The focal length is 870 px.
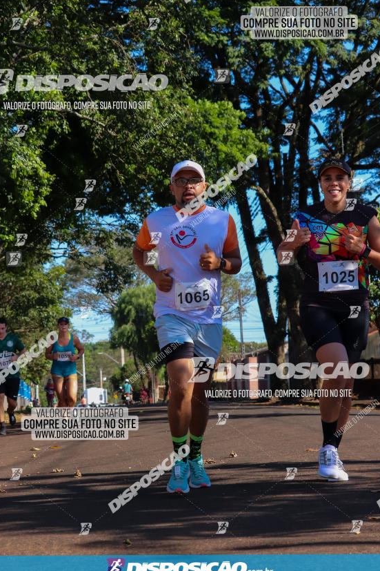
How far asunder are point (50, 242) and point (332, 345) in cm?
2012

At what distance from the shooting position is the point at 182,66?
18.7m

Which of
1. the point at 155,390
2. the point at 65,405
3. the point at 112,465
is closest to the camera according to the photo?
the point at 112,465

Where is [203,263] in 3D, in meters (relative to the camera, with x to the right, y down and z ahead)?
(0.09, -0.15, 5.74)

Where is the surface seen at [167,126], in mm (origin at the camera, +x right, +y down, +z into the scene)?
(-443, -3183, 17431)

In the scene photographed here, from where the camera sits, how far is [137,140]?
1721 centimetres

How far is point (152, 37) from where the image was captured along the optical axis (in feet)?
55.3

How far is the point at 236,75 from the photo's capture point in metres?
24.4

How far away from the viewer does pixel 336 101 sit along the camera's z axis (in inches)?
959

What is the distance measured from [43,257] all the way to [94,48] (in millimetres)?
12346

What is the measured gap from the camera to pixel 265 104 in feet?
85.6

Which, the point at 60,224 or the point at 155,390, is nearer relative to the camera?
the point at 60,224

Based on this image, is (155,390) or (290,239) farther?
(155,390)

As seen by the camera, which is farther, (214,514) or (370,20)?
(370,20)

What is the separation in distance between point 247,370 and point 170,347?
4677 cm

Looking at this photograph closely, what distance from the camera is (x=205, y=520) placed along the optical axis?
4587 mm

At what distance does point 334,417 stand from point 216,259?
4.48ft

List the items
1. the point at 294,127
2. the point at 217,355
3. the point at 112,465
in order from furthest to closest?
the point at 294,127, the point at 112,465, the point at 217,355

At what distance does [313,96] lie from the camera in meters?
25.6

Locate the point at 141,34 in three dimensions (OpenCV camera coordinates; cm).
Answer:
(-97, -497, 1723)

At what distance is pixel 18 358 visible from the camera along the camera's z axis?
44.1ft

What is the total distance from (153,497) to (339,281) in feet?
6.29

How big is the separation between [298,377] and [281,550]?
21821 millimetres
